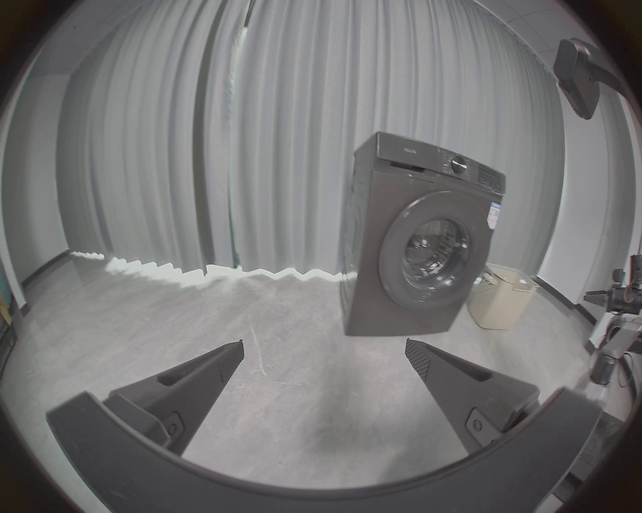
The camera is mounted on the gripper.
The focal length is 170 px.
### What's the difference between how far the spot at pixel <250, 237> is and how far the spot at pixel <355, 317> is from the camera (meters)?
0.39 metres.

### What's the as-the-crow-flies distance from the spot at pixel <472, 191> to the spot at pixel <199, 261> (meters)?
1.43 metres.

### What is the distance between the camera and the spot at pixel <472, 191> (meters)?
0.48 metres.

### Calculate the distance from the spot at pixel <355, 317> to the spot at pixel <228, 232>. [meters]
0.92 metres.

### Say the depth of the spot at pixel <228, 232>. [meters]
1.04 metres.

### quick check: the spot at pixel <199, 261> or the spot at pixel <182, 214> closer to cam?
The spot at pixel <182, 214>.

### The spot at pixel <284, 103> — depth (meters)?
0.77 metres.

